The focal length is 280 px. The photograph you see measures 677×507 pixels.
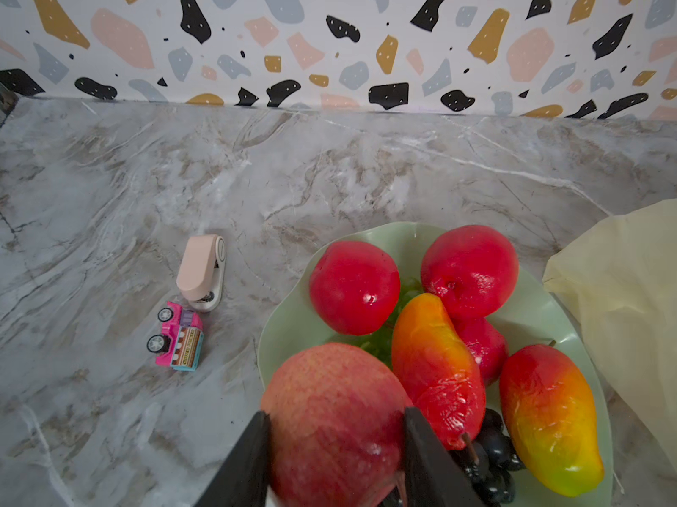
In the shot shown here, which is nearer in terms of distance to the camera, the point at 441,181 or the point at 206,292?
the point at 206,292

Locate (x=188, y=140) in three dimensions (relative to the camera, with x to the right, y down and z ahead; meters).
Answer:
(-0.185, -0.130, 0.351)

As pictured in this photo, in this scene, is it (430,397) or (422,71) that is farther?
(422,71)

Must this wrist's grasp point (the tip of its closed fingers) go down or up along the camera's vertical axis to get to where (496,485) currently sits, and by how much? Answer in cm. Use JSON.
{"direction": "down", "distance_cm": 7.3}

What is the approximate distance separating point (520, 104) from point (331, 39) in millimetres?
285

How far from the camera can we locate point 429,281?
19.8cm

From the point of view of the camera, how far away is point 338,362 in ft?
0.32

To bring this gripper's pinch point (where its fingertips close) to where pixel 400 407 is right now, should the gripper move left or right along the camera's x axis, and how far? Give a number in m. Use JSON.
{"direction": "right", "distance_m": 0.022}

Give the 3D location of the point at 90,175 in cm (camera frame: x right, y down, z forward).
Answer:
(-27.9, -8.1, 31.8)

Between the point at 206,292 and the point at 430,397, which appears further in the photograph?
the point at 206,292

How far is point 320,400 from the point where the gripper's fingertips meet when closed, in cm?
1.3

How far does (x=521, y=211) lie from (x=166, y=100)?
1.583 feet

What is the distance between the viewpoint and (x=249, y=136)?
360mm

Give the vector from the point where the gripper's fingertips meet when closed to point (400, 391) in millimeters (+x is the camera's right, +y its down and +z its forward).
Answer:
(23, -9, 4)

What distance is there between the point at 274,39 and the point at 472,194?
292 millimetres

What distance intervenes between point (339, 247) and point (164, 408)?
0.608 ft

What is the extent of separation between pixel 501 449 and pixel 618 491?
14.0 centimetres

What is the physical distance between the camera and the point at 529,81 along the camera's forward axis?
1.302ft

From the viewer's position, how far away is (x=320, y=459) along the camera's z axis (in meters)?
0.08

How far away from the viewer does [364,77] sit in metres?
0.39

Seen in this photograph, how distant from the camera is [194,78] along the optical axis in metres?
0.38

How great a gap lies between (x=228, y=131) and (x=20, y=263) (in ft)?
0.80

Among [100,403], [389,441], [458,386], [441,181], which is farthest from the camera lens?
[441,181]

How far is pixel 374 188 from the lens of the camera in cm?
33.6

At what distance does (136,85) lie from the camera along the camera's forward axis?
38.0cm

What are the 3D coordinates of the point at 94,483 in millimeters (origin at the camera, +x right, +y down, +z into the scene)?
(-175, 155, 195)

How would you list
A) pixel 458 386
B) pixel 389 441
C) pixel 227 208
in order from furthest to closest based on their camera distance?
pixel 227 208 > pixel 458 386 > pixel 389 441
